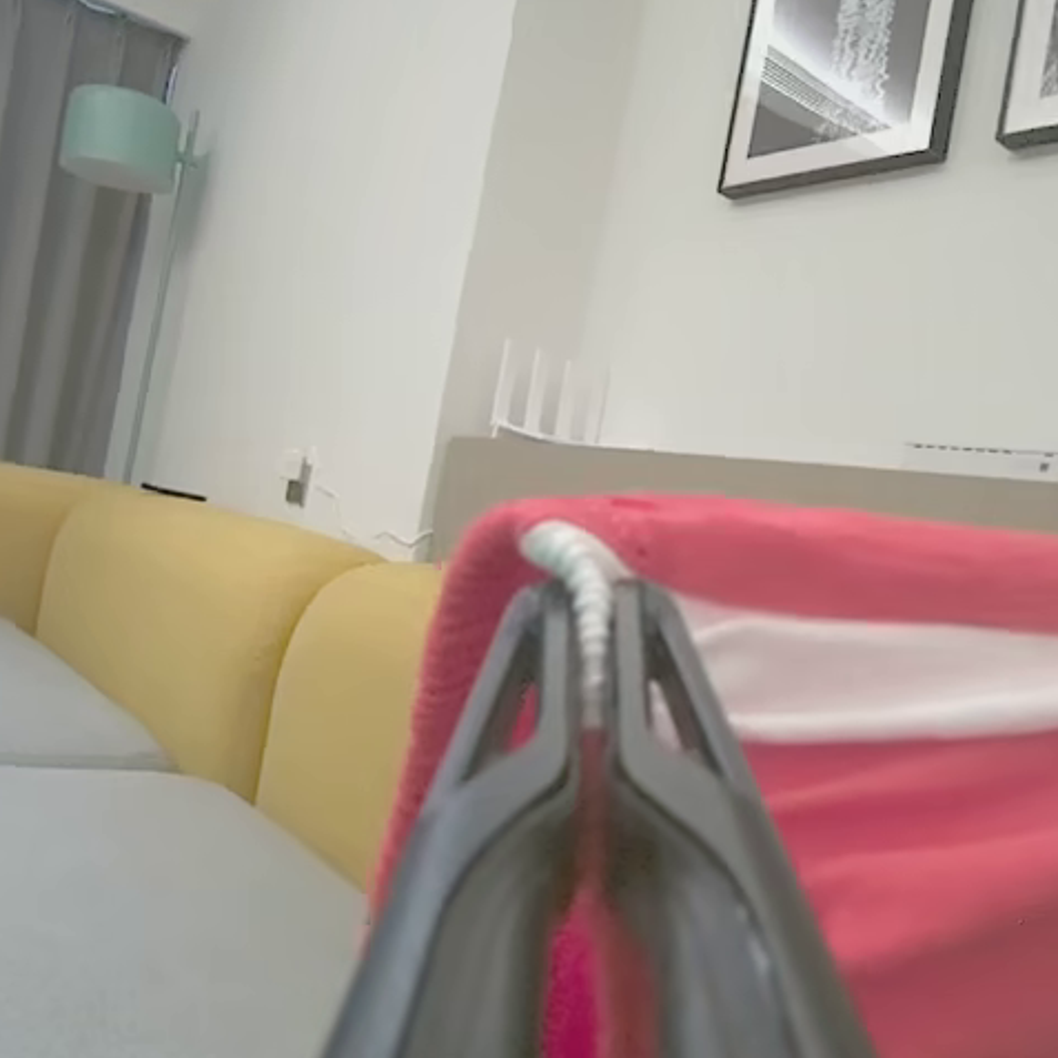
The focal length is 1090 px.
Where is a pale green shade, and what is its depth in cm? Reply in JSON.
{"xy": [114, 129], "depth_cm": 275.7}
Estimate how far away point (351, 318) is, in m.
2.188
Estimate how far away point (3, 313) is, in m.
3.158
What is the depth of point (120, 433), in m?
3.271
